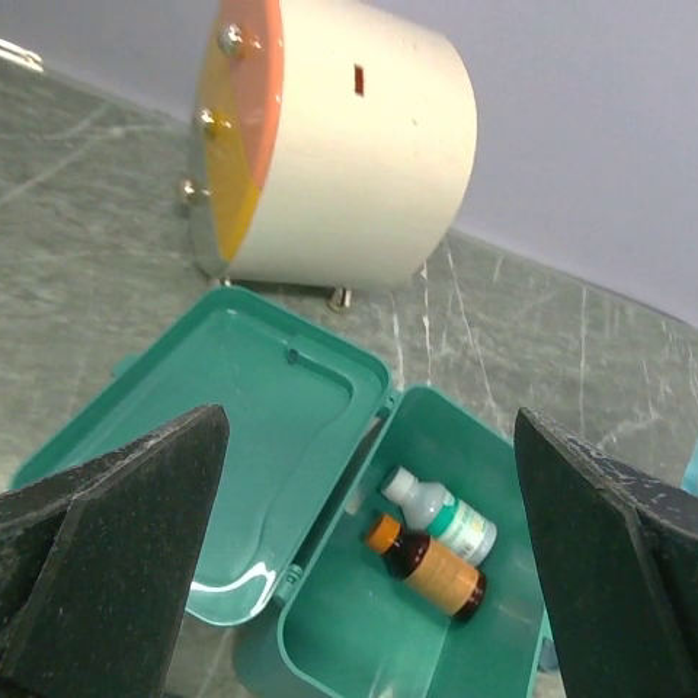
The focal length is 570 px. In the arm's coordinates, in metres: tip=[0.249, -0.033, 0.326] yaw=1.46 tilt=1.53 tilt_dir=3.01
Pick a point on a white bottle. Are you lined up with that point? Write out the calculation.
White bottle: pixel (432, 509)
Where the gripper would land if lowered straight down: (216, 602)
Offset right in the image ~ 0.171 m
Offset up in the image ~ 0.107 m
Image right, in the arm's axes = (cos(yaw), sin(yaw)) = (cos(1.46), sin(1.46)) = (0.111, 0.994)
Image up, in the arm's axes = (-sin(yaw), cos(yaw)) = (-0.994, 0.111)
Move = offset right * image right + offset up * image up = 0.171 * (0.111, 0.994) + 0.107 * (-0.994, 0.111) = (-0.087, 0.182) m
Goal = tip + move = (0.249, -0.033) + (-0.087, 0.182) = (0.162, 0.149) m
Length of the move = sqrt((-0.087)**2 + 0.182**2) = 0.202 m
Lined up (within 0.02 m)? 0.202 >= 0.02, so no
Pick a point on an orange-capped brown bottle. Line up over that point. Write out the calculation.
Orange-capped brown bottle: pixel (419, 560)
Where the gripper would land if lowered straight down: (216, 602)
Offset right in the image ~ 0.158 m
Offset up in the image ~ 0.063 m
Image right, in the arm's axes = (cos(yaw), sin(yaw)) = (cos(1.46), sin(1.46)) = (0.111, 0.994)
Image up, in the arm's axes = (-sin(yaw), cos(yaw)) = (-0.994, 0.111)
Move = offset right * image right + offset up * image up = 0.158 * (0.111, 0.994) + 0.063 * (-0.994, 0.111) = (-0.045, 0.164) m
Goal = tip + move = (0.249, -0.033) + (-0.045, 0.164) = (0.204, 0.131) m
Length of the move = sqrt((-0.045)**2 + 0.164**2) = 0.170 m
Lined up before moving (within 0.02 m)? 0.170 >= 0.02, so no
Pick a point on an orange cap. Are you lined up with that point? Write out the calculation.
Orange cap: pixel (384, 531)
Where the gripper would land if lowered straight down: (216, 602)
Offset right in the image ~ 0.131 m
Offset up in the image ~ 0.083 m
Image right, in the arm's axes = (cos(yaw), sin(yaw)) = (cos(1.46), sin(1.46)) = (0.111, 0.994)
Image up, in the arm's axes = (-sin(yaw), cos(yaw)) = (-0.994, 0.111)
Move = offset right * image right + offset up * image up = 0.131 * (0.111, 0.994) + 0.083 * (-0.994, 0.111) = (-0.068, 0.139) m
Goal = tip + move = (0.249, -0.033) + (-0.068, 0.139) = (0.181, 0.106) m
Length of the move = sqrt((-0.068)**2 + 0.139**2) = 0.155 m
Lined up (within 0.02 m)? 0.155 >= 0.02, so no
